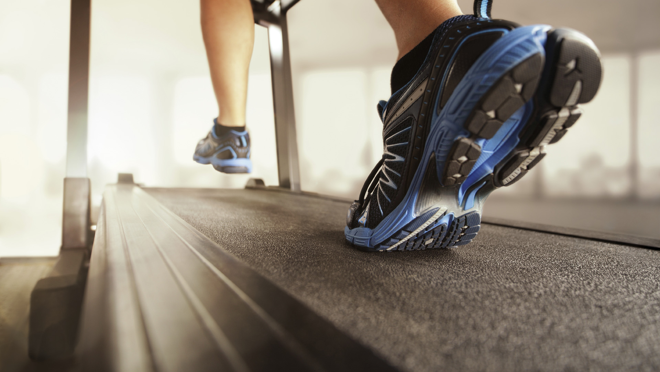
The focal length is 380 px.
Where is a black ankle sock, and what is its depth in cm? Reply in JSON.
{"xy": [410, 64], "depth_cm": 42.3}
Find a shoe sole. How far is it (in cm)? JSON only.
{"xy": [505, 143], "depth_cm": 33.8}
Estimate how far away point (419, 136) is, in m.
0.37
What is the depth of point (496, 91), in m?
0.30
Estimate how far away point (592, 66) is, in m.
0.30
